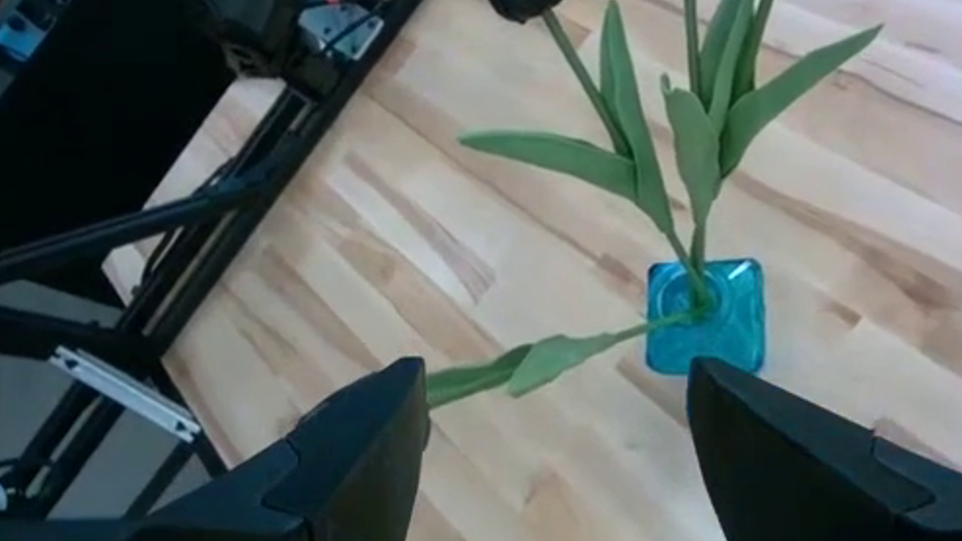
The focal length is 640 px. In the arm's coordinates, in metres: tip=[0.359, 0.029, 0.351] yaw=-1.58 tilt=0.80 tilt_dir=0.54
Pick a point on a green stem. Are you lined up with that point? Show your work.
Green stem: at (600, 104)
Where the gripper would land, going straight down: (790, 454)
Offset right in the picture: about -0.034 m
Offset up in the picture: about 0.133 m
Picture right, in the arm's axes = (cos(yaw), sin(yaw)) = (cos(-1.58), sin(-1.58)) = (-0.009, -1.000)
Picture up, in the arm's axes = (-sin(yaw), cos(yaw)) = (1.000, -0.009)
Move = offset right * picture right + offset up * picture up = -0.034 * (-0.009, -1.000) + 0.133 * (1.000, -0.009) = (0.133, 0.033) m
New position = tip + move = (0.359, 0.029) + (0.133, 0.033) = (0.492, 0.062) m
Distance to move = sqrt(0.133^2 + 0.033^2) = 0.137 m
Lined up (within 0.02 m)? 0.137 >= 0.02, so no
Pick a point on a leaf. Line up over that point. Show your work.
Leaf: at (557, 152)
Where the gripper would land, going straight down: (790, 454)
Offset right in the picture: about -0.050 m
Offset up in the picture: about 0.110 m
Picture right, in the arm's axes = (cos(yaw), sin(yaw)) = (cos(-1.58), sin(-1.58)) = (-0.009, -1.000)
Picture up, in the arm's axes = (-sin(yaw), cos(yaw)) = (1.000, -0.009)
Move = offset right * picture right + offset up * picture up = -0.050 * (-0.009, -1.000) + 0.110 * (1.000, -0.009) = (0.110, 0.049) m
New position = tip + move = (0.359, 0.029) + (0.110, 0.049) = (0.469, 0.078) m
Distance to move = sqrt(0.110^2 + 0.049^2) = 0.120 m
Lined up before the move (within 0.02 m)? 0.120 >= 0.02, so no
